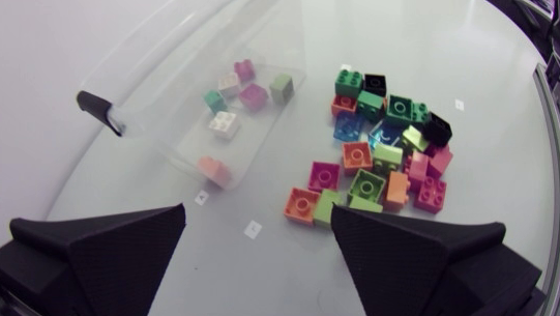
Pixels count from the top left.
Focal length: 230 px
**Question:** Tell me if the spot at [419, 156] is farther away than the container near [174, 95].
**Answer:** yes

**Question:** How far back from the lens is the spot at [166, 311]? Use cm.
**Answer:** about 21.7 cm

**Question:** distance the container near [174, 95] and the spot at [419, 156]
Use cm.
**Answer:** about 23.8 cm

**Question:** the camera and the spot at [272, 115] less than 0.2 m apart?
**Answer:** no

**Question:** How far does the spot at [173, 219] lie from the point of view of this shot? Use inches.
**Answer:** about 3.4 in

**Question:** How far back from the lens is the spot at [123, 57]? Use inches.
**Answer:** about 9.1 in

